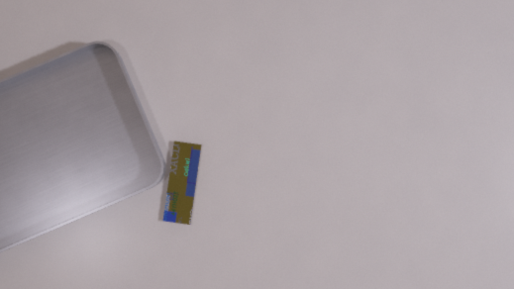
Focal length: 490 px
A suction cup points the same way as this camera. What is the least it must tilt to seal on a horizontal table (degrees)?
4
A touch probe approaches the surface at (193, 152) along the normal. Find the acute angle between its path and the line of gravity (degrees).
0
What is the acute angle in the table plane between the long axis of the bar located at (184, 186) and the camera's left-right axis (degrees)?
82
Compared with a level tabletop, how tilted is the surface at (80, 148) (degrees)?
0
